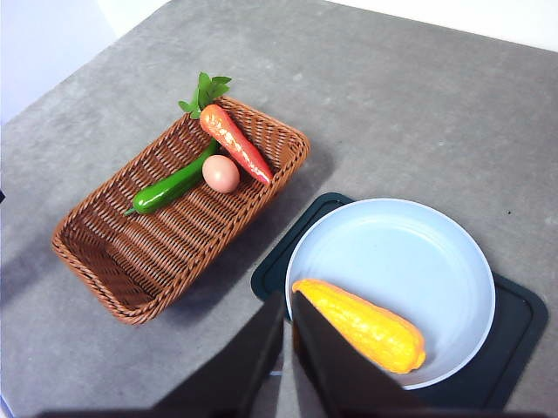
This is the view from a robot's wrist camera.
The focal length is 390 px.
Question: How much further away from here is the spot at (229,302) than the spot at (445,340)? No need to be exact.
Answer: 74 millimetres

Question: Kindly provide the distance between the spot at (445,340) and the spot at (229,302). No need to be exact.
Answer: 226 millimetres

Question: i need the depth for the spot at (169,205)
No need to be exact.
Answer: 525 millimetres

Question: What's the spatial distance between the spot at (169,205) and the spot at (98,296)? No need to be exact.
Answer: 155 millimetres

Question: Depth of the spot at (98,296) from the viewer? No need to be exact.
Answer: 408 millimetres

Question: As seen in the photo, which lies farther from the camera: the spot at (273,297) or the spot at (523,227)?
Answer: the spot at (523,227)

Question: does the spot at (301,353) exceed 64 millimetres in distance from the camera
Write 1 for yes and 0 for no.
Answer: 1

Question: Kindly provide the distance between the spot at (273,297) and the spot at (523,227). No need to be exact.
Answer: 408 millimetres

